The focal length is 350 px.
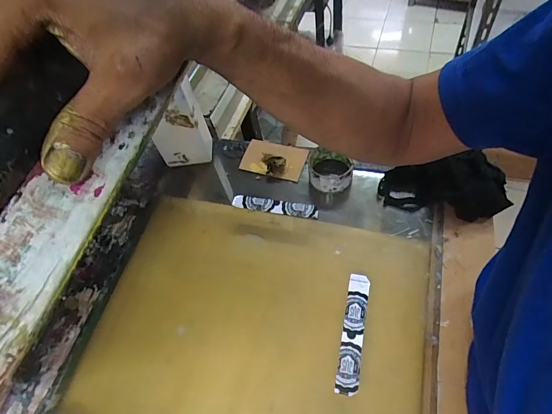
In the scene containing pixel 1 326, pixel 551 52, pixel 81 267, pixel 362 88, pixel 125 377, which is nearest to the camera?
pixel 1 326

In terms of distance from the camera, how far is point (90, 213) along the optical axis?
176 millimetres

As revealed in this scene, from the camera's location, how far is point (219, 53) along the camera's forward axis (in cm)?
21.5

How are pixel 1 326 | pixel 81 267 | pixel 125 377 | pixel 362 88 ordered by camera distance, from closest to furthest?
1. pixel 1 326
2. pixel 362 88
3. pixel 125 377
4. pixel 81 267

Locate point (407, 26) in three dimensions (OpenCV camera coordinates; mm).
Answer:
(757, -1039, 2033)

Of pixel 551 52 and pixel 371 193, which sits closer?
pixel 551 52

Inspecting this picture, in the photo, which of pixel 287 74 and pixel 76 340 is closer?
pixel 287 74

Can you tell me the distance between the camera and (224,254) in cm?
63.5

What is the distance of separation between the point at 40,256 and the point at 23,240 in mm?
10

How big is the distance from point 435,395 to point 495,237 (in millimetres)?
257

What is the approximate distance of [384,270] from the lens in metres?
0.59

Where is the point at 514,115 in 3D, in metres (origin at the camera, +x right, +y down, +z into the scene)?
(0.179, -0.069, 0.265)

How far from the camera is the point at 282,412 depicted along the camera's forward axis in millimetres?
506

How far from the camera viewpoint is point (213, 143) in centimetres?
72.6

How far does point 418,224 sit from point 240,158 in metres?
0.36

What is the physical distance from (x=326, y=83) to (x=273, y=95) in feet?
0.14

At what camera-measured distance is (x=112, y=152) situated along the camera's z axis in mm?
190

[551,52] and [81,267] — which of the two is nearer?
[551,52]

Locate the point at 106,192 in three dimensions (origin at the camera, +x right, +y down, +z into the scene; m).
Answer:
(-0.088, -0.007, 0.182)

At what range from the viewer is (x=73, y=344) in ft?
1.81

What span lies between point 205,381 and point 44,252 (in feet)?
1.43

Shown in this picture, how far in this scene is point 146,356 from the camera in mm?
540

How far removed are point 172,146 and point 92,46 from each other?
20.28 inches
